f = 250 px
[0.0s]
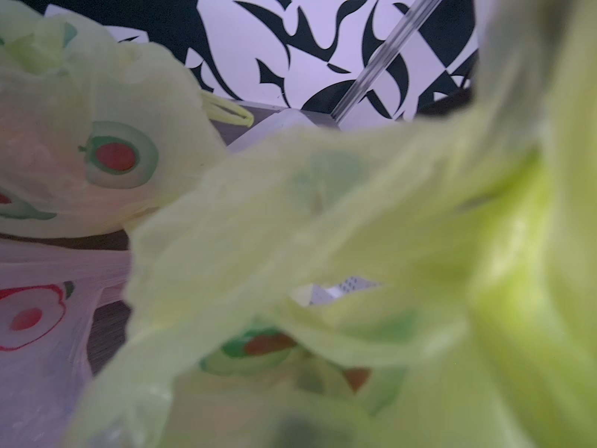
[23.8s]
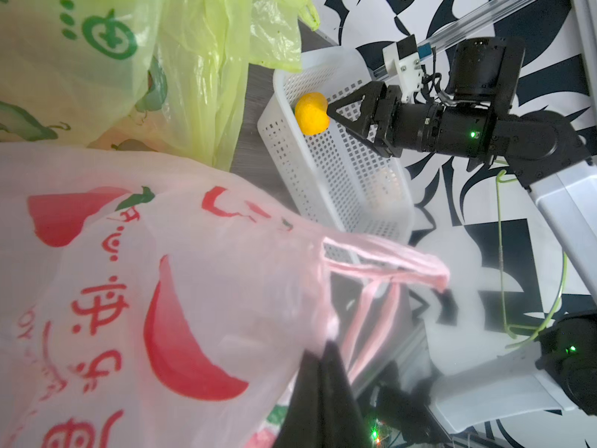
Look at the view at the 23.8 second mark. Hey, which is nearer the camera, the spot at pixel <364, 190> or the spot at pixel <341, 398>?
spot at pixel <341, 398>
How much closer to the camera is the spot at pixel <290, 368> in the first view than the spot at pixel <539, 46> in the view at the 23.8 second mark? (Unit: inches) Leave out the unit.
17
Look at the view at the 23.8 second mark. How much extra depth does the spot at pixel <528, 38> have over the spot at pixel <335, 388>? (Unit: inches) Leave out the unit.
18
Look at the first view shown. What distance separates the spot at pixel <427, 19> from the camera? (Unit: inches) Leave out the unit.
23
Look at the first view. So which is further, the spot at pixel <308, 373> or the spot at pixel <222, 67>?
spot at pixel <222, 67>
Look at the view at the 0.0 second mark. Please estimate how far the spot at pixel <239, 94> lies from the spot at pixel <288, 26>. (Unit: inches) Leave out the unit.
7
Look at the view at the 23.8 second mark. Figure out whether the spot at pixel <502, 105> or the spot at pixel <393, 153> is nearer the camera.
spot at pixel <502, 105>
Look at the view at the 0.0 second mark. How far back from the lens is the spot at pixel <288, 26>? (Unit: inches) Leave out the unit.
19
